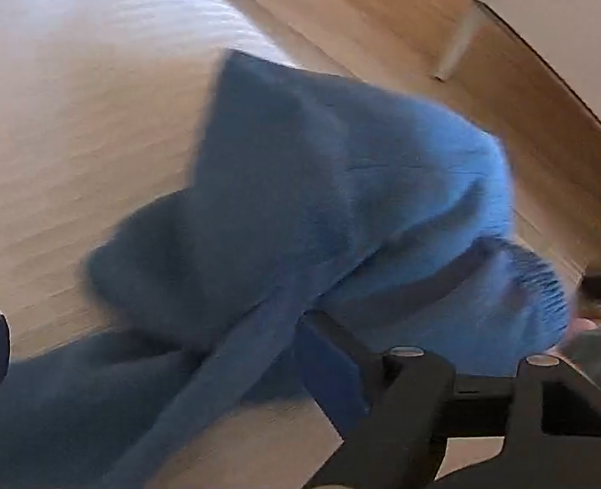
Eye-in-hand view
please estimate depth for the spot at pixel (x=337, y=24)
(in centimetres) Around 107.0 cm
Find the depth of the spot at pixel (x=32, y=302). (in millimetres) Around 246 mm
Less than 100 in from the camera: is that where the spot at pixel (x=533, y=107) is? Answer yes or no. Yes
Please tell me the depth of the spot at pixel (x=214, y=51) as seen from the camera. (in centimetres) Around 34.7 cm
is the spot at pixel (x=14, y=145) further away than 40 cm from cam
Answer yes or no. No
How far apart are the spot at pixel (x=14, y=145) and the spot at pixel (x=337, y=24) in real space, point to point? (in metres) Around 0.888 m
